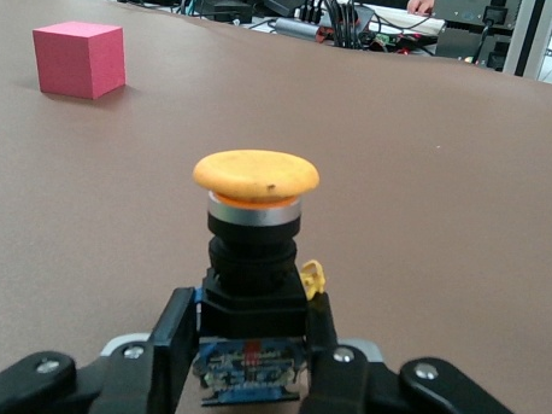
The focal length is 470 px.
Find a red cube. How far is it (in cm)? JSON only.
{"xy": [78, 56], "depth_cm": 42.5}
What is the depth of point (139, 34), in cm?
72.7
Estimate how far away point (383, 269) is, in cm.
24.3
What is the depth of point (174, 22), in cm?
84.7
